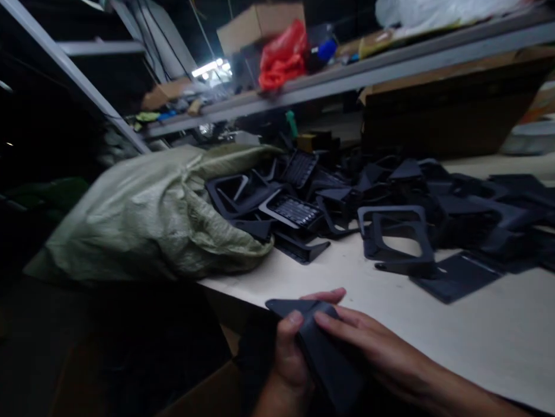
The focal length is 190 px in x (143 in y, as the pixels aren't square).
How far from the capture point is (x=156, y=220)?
384 mm

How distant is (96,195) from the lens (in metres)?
0.447

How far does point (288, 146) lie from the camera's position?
1070 mm

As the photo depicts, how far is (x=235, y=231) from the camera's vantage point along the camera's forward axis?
0.412 metres

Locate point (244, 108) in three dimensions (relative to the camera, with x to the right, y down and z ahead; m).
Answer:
(-0.087, -0.337, 0.475)

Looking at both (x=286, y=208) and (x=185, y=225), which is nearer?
(x=185, y=225)

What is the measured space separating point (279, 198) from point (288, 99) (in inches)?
12.37

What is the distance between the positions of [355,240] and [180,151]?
2.244 ft

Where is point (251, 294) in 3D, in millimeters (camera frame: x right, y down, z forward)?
(-61, 264, 427)

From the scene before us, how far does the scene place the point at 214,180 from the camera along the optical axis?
45.6cm

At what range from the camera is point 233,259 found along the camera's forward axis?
18.77 inches

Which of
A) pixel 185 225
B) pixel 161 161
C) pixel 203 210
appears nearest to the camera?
pixel 203 210

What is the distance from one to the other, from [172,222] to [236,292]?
0.269 m

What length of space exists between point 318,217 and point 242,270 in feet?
0.849

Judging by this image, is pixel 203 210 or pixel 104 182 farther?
pixel 104 182

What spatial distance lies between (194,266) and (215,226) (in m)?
0.169

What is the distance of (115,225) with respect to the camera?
37.5 cm

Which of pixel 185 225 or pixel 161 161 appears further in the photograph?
pixel 161 161

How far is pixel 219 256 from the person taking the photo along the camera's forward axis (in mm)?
467

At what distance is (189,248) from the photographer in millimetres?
445

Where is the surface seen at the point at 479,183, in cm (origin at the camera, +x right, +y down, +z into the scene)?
(46.8, -7.8, 50.3)

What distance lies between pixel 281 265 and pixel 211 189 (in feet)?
1.034

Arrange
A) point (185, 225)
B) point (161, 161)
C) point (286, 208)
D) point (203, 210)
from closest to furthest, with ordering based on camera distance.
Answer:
point (203, 210) < point (185, 225) < point (286, 208) < point (161, 161)
